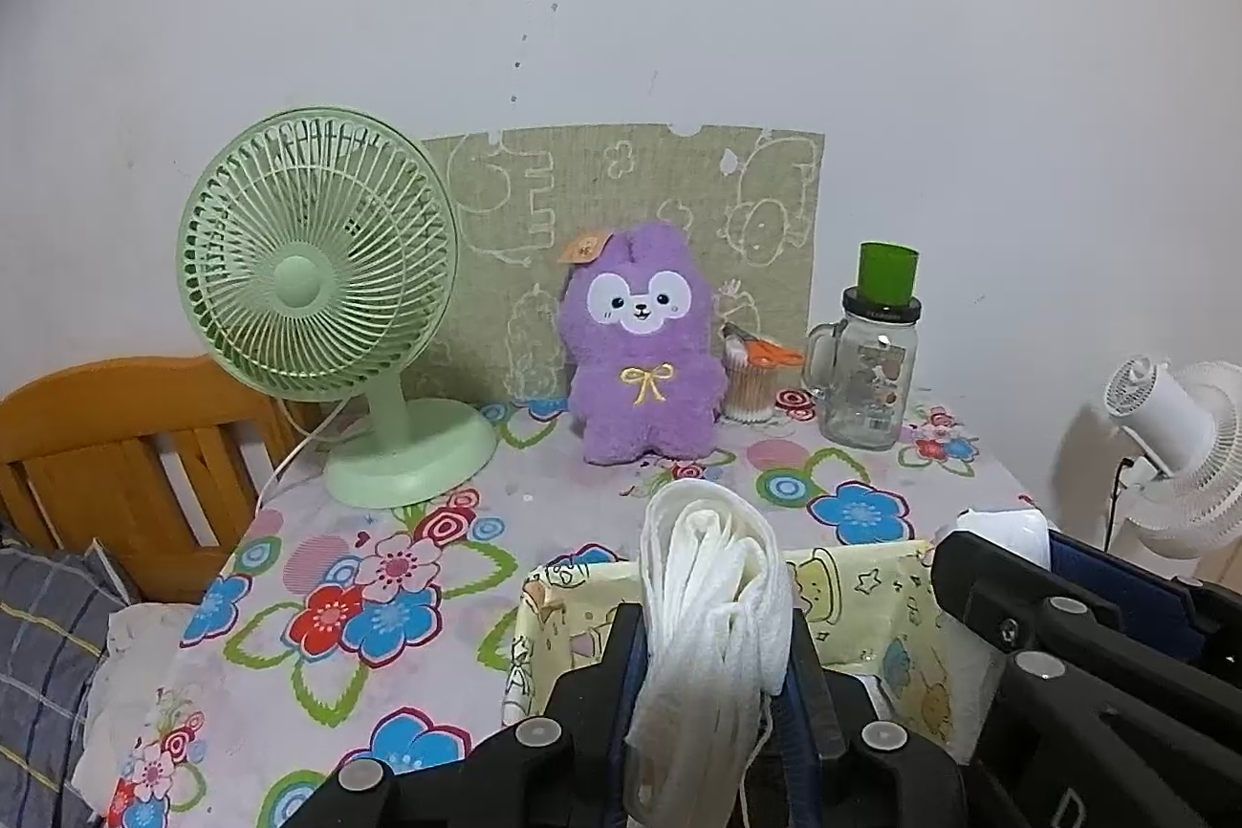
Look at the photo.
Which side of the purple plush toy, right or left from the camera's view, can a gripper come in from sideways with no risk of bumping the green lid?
Left.

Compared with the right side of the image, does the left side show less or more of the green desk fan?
More.

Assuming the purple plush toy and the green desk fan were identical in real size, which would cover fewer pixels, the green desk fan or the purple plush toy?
The purple plush toy.

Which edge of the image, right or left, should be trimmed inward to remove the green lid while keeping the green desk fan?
Right.

